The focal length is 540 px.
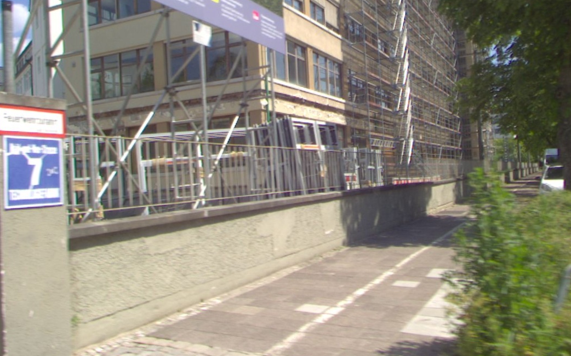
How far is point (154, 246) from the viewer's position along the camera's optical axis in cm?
528

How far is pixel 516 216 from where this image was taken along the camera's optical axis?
14.3 feet

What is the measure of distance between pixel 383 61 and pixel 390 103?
6076 millimetres

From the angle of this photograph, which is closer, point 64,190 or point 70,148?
point 64,190

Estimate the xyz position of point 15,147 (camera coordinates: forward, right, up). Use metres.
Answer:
(3.84, -1.91, 0.21)

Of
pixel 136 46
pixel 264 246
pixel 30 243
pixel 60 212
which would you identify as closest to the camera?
pixel 30 243

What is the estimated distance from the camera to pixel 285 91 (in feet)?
92.3

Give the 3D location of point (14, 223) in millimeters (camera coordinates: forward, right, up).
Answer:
(3821, -1896, -304)

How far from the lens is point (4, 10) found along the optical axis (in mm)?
4008

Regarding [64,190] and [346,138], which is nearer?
[64,190]

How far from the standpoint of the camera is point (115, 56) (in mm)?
31348

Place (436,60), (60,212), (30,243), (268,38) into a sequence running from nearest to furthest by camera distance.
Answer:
(30,243) → (60,212) → (268,38) → (436,60)

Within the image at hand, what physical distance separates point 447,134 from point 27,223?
226 ft

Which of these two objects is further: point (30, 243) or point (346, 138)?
point (346, 138)

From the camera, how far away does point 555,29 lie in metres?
11.5

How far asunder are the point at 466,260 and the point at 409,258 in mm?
880

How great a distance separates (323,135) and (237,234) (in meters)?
7.25

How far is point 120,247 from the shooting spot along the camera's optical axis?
192 inches

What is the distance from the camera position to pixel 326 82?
34.3m

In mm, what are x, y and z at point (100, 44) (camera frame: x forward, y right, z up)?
(30638, -10513, 7323)

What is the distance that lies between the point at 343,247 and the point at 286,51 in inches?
139

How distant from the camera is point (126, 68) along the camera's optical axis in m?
35.9

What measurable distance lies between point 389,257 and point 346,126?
28.2 metres
